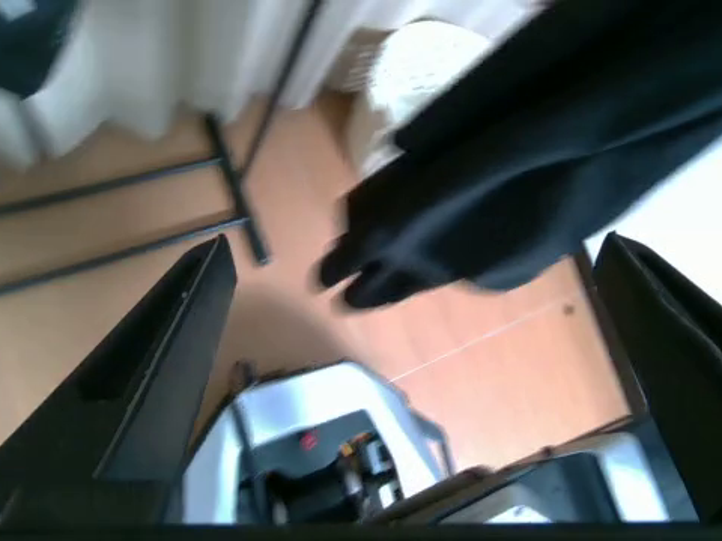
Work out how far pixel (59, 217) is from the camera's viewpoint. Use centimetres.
Maybe 109 centimetres.
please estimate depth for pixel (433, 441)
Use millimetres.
The camera is 1051 millimetres from pixel (433, 441).
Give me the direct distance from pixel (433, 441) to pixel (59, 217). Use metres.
roughly 0.95 metres
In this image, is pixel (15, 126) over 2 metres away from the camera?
nope
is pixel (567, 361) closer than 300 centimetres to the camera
yep
